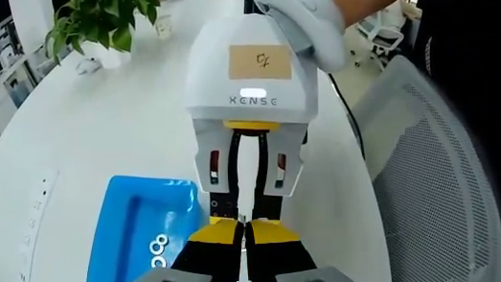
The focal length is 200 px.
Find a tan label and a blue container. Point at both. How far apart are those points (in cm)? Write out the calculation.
Tan label: at (252, 61), depth ≈ 7.9 cm
Blue container: at (144, 209), depth ≈ 24.1 cm
Offset in the image plane ≈ 19.7 cm
Depth offset = 24.1 − 7.9 = 16.2 cm
Distance = √(offset in the image plane² + depth offset²) = √(19.7² + 16.2²) = 25.5 cm
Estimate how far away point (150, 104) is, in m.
0.398
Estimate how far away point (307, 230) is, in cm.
22.0
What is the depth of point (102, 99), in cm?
42.6
